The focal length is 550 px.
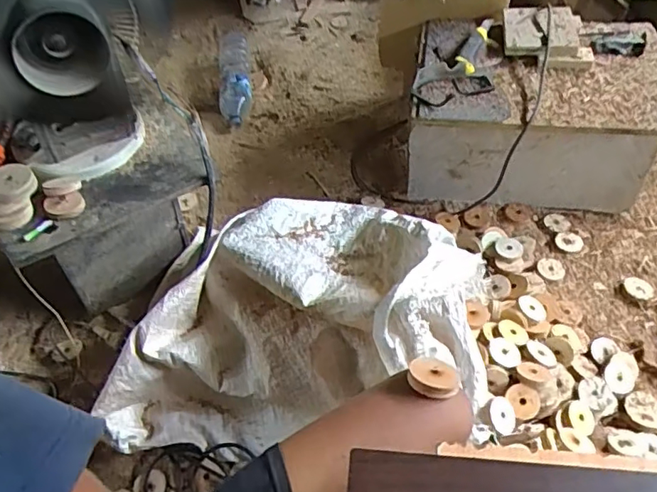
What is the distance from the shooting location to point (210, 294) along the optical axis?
38.37 inches

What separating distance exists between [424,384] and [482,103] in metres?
0.664

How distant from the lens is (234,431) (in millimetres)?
919

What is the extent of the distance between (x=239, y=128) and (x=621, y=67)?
0.954 metres

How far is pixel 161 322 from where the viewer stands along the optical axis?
910mm

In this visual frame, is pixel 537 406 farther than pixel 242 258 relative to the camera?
No

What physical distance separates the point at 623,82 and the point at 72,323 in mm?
1156

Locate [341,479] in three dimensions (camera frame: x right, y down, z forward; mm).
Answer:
(12, 206, 485)

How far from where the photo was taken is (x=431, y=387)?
0.534 m

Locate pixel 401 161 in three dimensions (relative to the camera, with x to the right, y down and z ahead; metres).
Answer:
(0.185, -0.216, 1.397)

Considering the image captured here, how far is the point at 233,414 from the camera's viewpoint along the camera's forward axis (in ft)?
3.052

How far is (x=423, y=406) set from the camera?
1.749ft

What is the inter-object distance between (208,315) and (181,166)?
0.266 meters

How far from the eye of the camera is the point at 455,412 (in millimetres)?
538

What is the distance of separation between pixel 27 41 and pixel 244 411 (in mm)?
626

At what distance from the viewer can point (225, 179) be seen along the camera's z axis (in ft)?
4.508

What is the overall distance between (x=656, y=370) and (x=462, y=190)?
1.660ft

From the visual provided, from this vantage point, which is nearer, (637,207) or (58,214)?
(58,214)

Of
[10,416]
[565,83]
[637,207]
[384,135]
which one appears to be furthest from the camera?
[384,135]

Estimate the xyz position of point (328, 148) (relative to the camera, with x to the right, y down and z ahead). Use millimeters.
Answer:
(1, -253, 1429)

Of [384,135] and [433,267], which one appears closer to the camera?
[433,267]

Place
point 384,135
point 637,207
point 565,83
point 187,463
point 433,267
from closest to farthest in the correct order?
point 433,267
point 187,463
point 565,83
point 637,207
point 384,135

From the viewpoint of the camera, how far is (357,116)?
1504 mm
